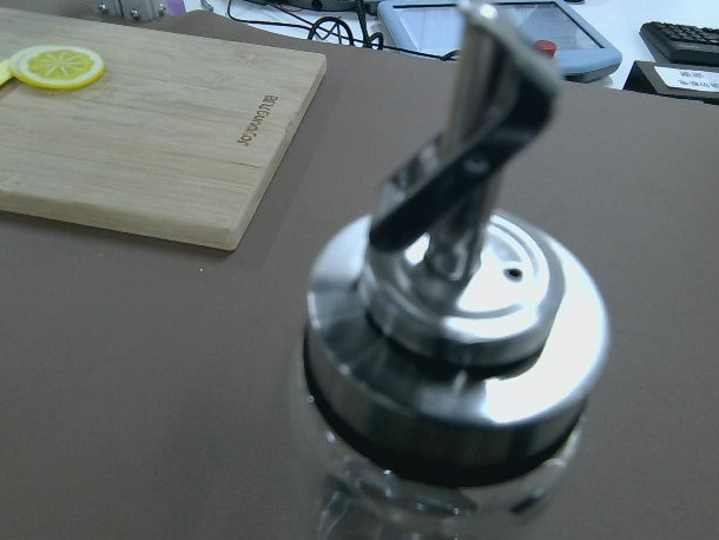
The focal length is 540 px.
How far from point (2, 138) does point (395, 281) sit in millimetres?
360

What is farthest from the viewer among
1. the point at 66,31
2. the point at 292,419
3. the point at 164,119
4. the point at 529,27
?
the point at 529,27

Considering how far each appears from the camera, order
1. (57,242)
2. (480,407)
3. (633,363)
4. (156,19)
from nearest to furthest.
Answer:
(480,407)
(633,363)
(57,242)
(156,19)

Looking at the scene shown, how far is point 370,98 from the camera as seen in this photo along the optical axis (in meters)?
0.458

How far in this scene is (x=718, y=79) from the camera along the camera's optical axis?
1.987 ft

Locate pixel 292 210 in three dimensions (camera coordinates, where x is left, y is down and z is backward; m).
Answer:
(0.043, -0.039, -0.353)

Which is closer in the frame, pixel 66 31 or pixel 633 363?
pixel 633 363

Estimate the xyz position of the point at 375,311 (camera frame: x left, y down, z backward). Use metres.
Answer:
(-0.004, 0.010, -0.124)

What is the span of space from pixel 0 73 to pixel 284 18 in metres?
0.490

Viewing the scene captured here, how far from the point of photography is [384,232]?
0.112 meters

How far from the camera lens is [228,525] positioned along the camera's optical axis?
21.6 centimetres

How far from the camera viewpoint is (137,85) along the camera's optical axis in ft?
1.393

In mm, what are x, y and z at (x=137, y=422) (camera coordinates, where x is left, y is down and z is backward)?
(99, 68, -245)

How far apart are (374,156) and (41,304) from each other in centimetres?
23.3

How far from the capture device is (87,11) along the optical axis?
1.757 ft

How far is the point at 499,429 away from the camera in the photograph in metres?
0.117

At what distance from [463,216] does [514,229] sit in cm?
3.3

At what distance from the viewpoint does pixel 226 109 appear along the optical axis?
16.05 inches

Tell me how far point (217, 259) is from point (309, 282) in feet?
0.186

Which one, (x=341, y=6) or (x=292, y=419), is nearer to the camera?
(x=292, y=419)

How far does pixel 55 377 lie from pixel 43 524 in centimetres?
7.0

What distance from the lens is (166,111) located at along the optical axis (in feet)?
1.314

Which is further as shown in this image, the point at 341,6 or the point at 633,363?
the point at 341,6
